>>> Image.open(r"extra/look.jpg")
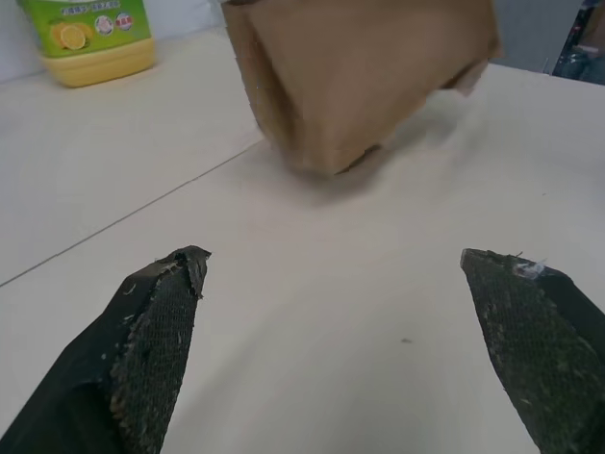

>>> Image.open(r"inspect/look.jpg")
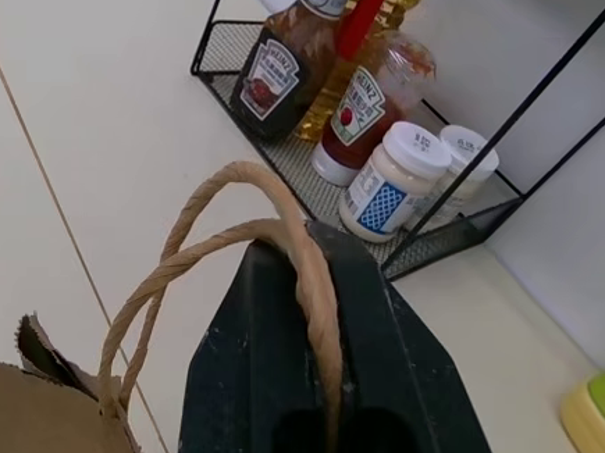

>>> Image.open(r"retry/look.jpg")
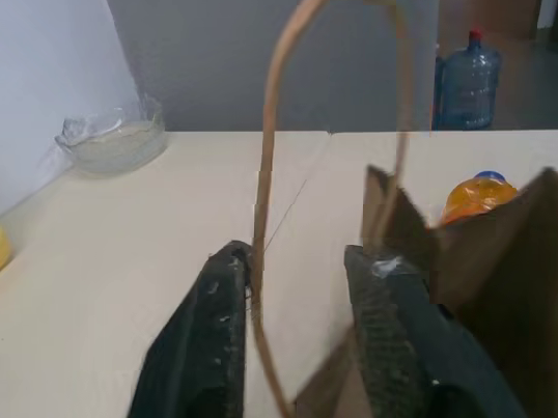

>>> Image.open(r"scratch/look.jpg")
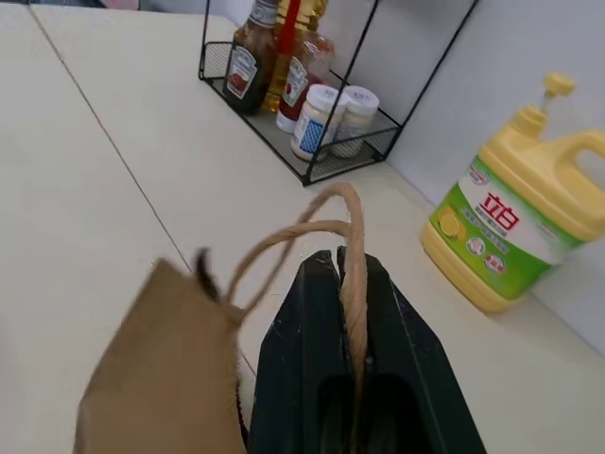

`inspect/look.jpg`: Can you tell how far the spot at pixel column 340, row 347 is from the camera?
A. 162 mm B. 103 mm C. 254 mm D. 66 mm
D
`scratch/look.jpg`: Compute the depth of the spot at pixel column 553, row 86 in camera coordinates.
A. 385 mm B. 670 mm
A
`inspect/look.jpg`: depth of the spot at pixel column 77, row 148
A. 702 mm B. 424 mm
B
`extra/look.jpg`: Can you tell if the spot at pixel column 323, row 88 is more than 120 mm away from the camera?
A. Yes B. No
A
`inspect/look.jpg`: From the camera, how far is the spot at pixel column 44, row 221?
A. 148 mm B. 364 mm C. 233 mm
B
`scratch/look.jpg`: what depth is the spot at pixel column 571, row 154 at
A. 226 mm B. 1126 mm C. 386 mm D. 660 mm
C
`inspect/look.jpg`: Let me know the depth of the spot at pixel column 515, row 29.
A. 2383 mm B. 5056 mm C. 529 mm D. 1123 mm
C
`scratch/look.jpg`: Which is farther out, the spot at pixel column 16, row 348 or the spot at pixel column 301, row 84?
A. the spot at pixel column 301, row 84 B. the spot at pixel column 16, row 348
A
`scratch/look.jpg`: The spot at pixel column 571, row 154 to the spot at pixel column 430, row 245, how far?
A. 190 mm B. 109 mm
A
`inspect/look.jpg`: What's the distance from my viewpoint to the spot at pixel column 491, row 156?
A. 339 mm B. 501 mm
B
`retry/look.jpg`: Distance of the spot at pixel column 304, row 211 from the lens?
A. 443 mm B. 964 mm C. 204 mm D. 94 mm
A
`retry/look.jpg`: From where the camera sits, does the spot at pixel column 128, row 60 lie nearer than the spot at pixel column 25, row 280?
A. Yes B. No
B
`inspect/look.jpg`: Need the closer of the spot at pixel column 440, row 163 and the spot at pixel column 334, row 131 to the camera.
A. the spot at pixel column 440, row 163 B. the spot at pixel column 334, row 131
A
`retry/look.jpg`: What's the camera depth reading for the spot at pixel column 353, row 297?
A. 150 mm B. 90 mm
B
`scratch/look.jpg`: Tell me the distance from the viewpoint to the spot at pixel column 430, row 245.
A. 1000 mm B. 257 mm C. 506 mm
C
